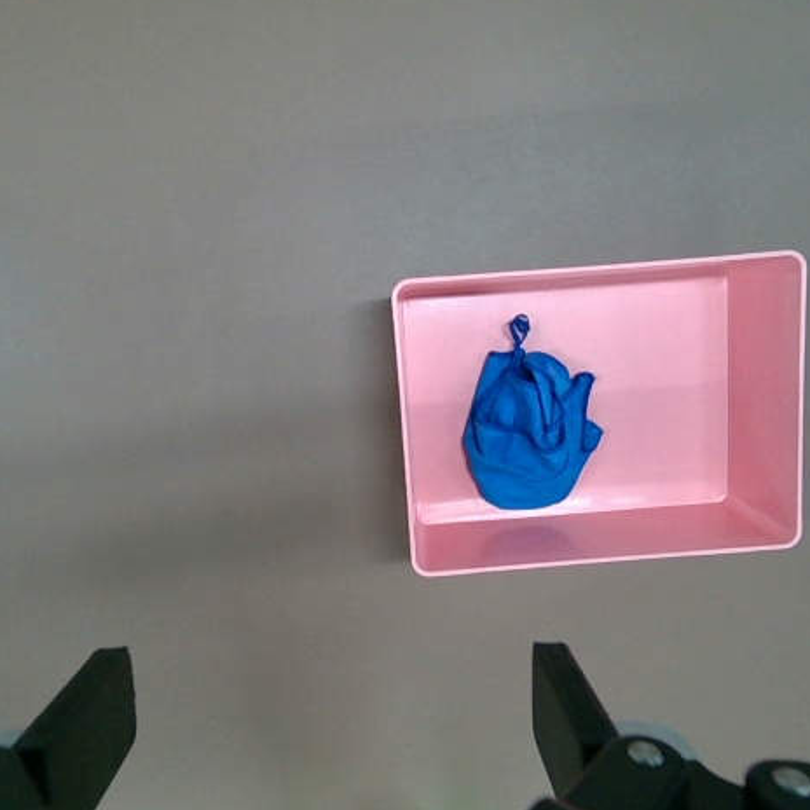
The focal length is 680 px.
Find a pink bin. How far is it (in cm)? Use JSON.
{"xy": [690, 346], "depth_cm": 61.9}
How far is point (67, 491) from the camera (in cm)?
64.3
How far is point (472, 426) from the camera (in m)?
0.627
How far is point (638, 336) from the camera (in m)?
0.618
